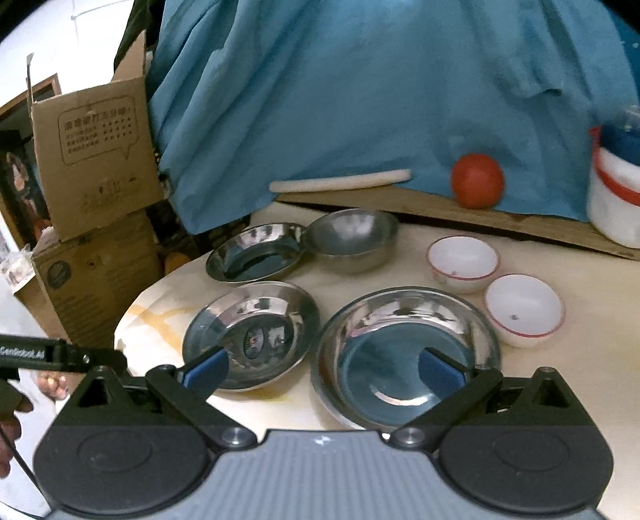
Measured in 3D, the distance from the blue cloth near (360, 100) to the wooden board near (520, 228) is 29.2 centimeters.
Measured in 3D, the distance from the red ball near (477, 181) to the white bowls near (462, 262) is 10.2 centimeters.
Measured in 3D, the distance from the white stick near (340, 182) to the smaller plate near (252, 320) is 25.3 centimeters.
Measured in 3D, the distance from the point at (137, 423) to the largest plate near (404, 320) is 27.4 centimeters.
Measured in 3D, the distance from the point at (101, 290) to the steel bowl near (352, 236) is 39.6 centimeters.
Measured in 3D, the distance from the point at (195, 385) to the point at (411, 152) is 43.3 centimeters.
